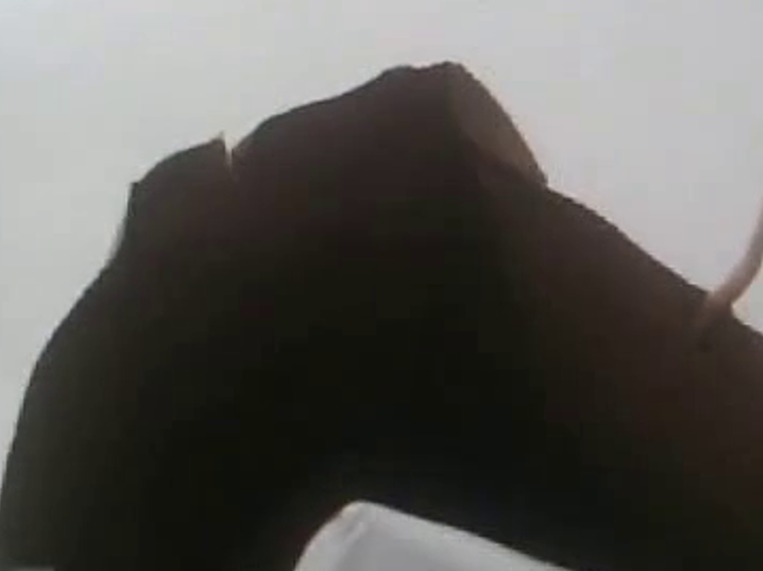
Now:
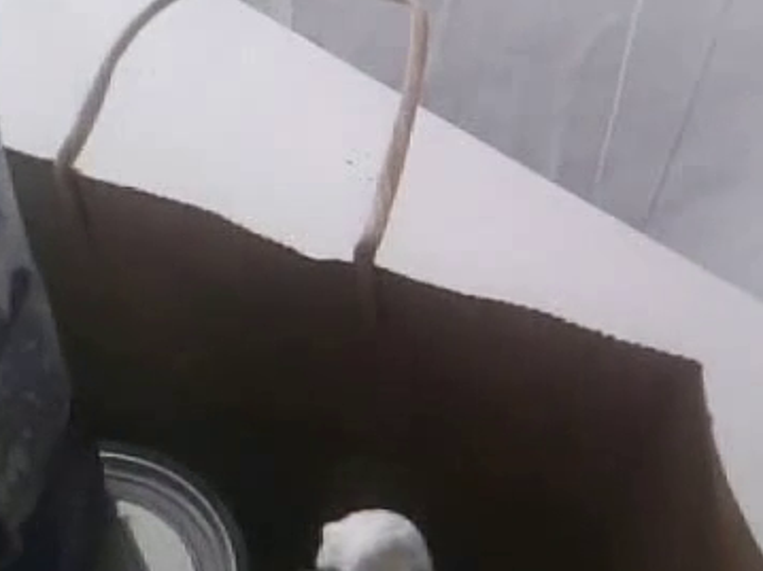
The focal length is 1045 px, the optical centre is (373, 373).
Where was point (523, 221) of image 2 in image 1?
out of view
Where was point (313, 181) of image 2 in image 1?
[754, 43]
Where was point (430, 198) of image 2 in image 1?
out of view
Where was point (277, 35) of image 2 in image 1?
out of view
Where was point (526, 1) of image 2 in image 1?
out of view
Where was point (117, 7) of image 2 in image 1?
out of view
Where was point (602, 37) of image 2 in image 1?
out of view
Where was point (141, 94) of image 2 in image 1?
out of view
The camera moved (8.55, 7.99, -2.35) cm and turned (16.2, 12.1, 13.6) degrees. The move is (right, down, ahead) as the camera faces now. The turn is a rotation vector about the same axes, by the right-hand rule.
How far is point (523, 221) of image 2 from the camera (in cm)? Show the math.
Same point in image 1: out of view, so can't triangulate
Estimated depth ≈ 61.7 cm
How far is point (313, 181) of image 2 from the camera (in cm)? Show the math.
Same point in image 1: (754, 43)
Lens distortion: small
Without the rotation = (754, 43) rotated by (-16.2, -12.1, -13.6) degrees = (461, 308)
Disparity in x = 461 − 313 = 148 px
Pixels from centre = 461 − 373 = 88 px
Depth = (focal length × move right − pixels from centre × move ahead) / disparity = (1045 × 8.55 − 88 × (-2.35)) / 148 = (8934.75 − (-206.8)) / 148 = 9141.55 / 148 = 61.8 cm
